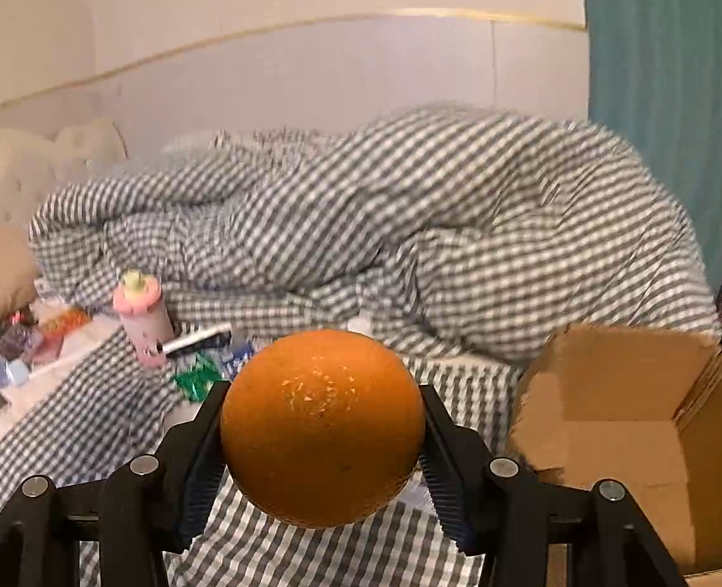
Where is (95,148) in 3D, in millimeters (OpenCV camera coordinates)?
(-1177, -656, 1368)

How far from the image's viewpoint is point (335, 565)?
321 millimetres

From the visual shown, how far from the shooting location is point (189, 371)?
1.752 ft

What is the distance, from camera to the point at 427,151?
0.47 m

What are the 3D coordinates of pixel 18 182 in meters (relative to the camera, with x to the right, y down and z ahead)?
(-1.284, -0.423, 1.006)

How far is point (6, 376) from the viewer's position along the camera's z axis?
513 millimetres

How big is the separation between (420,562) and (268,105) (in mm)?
1444

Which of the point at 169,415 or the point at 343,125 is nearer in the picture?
the point at 169,415

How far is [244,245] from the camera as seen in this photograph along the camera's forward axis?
564 mm

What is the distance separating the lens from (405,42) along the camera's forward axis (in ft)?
3.58

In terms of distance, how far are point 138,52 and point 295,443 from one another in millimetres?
1884

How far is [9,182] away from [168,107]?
0.75 metres

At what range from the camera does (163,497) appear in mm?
64

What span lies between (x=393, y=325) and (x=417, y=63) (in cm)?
96.9

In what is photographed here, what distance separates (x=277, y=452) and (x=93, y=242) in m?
0.79

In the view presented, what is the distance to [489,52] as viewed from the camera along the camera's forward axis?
104.0 cm

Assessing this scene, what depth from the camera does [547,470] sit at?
9.73 inches

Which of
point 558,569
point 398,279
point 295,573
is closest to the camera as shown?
point 558,569

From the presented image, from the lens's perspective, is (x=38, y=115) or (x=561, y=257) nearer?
(x=561, y=257)

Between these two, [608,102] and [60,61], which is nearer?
[608,102]

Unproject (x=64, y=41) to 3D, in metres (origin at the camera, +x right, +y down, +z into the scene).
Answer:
(-1.323, -1.170, 1.109)

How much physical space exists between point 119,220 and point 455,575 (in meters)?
0.79

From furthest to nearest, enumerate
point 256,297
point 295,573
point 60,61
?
point 60,61 > point 256,297 > point 295,573
